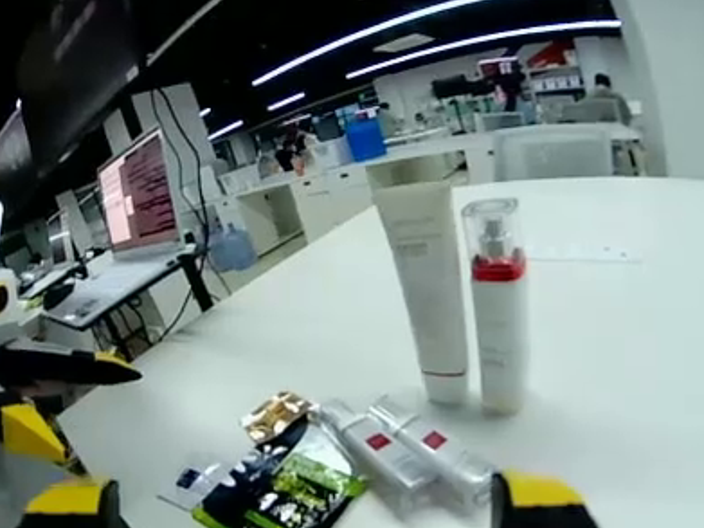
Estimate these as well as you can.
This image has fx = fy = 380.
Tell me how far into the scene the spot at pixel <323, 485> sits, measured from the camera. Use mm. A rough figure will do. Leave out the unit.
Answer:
246
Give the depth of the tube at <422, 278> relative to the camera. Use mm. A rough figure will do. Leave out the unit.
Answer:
274
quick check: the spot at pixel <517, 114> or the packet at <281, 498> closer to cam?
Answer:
packet at <281, 498>
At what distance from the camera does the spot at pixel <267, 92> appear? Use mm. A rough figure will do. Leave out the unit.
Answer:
5148
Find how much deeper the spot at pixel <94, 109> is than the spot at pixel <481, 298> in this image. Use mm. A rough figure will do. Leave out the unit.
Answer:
241
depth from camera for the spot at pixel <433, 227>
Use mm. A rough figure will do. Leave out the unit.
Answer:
258
